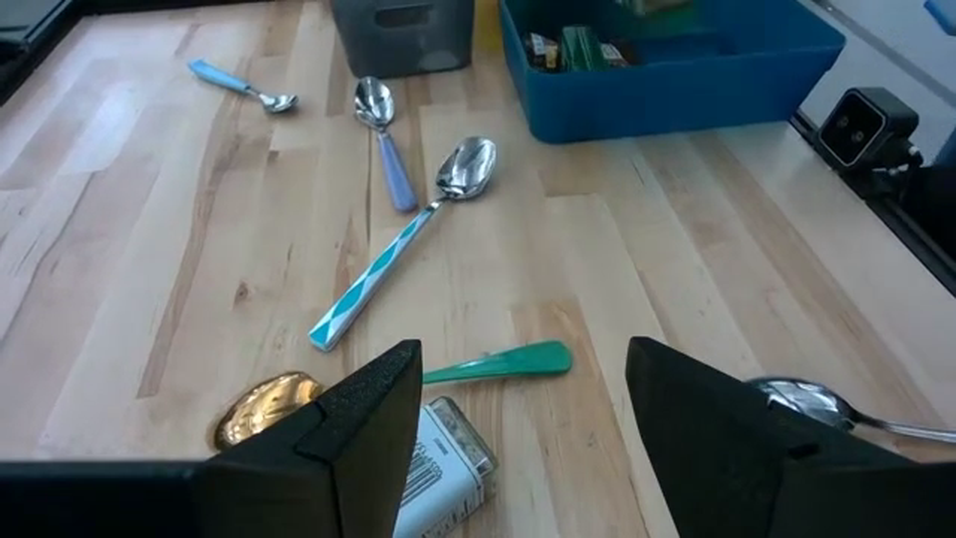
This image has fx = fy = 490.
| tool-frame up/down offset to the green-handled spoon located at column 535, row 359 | 82 millimetres down |
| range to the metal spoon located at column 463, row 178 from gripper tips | 267 millimetres |
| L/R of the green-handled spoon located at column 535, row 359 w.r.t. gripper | right |
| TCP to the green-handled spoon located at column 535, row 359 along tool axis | 142 millimetres |
